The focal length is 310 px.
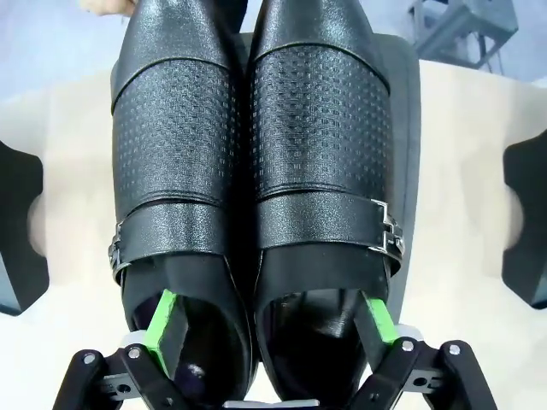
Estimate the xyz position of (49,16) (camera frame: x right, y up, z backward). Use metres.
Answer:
(-1.082, 0.934, -0.993)

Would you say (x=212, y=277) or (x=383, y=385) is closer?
(x=383, y=385)

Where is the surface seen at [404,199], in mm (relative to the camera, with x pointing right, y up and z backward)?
(93, 7, -206)

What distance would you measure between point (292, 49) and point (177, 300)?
115 millimetres

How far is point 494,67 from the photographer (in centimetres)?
103.6

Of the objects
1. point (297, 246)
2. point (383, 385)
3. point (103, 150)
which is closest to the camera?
point (383, 385)

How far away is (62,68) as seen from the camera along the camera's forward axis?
100.2 centimetres

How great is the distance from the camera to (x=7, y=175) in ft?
0.79

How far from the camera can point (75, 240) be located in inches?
12.02

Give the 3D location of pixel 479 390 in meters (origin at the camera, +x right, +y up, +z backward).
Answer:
(0.062, -0.055, -0.067)

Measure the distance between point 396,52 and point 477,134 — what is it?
0.636 ft

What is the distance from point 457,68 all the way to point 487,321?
310 mm

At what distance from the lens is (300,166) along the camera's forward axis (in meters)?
0.12

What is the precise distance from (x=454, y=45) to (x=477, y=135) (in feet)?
3.65

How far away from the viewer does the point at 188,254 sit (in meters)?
0.12

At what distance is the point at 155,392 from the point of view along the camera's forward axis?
7.4 cm

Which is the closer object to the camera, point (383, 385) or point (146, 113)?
point (383, 385)

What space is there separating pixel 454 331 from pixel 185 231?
0.34m

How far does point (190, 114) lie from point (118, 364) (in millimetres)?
102

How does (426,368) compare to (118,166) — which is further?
(118,166)

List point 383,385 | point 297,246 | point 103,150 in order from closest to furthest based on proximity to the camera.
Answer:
1. point 383,385
2. point 297,246
3. point 103,150

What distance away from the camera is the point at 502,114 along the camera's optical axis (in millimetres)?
294

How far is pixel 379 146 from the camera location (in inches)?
5.00
